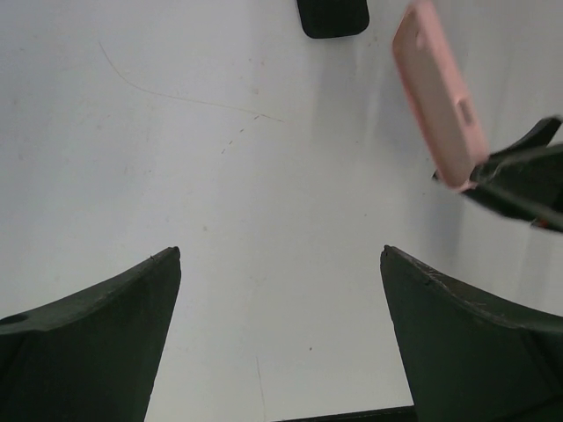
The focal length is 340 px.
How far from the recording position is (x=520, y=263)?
52.0 centimetres

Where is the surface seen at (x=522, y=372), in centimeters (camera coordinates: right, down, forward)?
(4.4, 2.9, 6.1)

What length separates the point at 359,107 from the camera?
1.222 feet

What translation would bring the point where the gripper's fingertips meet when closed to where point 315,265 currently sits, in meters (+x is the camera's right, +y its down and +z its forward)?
(0.038, 0.038, 0.215)

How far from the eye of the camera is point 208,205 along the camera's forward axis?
1.027ft

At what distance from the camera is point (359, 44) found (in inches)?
14.42

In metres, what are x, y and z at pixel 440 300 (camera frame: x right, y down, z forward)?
(0.043, 0.024, 0.093)

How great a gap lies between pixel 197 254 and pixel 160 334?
19.1cm

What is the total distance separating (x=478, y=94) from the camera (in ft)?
1.474

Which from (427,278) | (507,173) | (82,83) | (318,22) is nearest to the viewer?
(427,278)

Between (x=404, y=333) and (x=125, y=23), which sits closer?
(x=404, y=333)

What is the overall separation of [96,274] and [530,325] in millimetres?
293

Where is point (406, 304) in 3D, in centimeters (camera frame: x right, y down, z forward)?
(4.3, 3.2, 11.8)

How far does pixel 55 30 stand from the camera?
0.256 meters

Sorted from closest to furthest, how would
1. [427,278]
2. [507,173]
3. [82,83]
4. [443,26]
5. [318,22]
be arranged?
[427,278]
[507,173]
[82,83]
[318,22]
[443,26]

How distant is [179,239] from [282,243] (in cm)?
10.1

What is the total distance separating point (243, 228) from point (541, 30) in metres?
0.526

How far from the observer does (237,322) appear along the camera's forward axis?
13.07 inches

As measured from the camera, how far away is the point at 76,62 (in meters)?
0.263

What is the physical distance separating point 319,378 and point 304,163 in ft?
0.776

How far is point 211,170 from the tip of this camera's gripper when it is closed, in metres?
0.182

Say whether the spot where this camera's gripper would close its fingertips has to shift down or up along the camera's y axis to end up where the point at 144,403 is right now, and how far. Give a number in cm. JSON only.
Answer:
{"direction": "down", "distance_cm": 4.5}

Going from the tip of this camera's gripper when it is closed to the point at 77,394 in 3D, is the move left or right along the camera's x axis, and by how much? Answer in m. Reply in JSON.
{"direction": "left", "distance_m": 0.043}

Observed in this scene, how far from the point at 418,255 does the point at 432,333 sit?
351mm

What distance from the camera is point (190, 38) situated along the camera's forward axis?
29.6 centimetres

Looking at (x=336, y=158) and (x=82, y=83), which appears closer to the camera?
(x=82, y=83)

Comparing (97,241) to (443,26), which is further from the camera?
(443,26)
